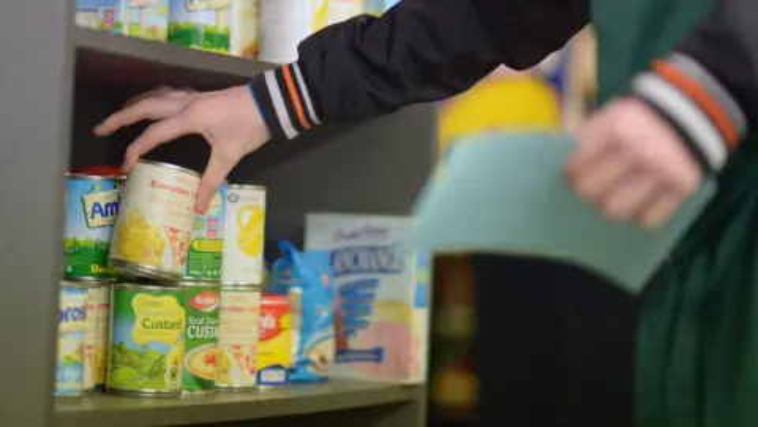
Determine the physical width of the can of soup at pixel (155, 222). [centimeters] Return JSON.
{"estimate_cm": 7.3}
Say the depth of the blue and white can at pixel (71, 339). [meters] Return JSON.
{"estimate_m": 1.644}
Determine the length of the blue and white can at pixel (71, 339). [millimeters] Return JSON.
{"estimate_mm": 108}
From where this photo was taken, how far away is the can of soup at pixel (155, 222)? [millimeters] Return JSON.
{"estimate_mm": 1675}
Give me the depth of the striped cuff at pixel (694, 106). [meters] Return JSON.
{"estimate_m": 1.207}
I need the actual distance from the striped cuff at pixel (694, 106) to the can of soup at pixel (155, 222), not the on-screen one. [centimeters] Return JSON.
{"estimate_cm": 64.9}
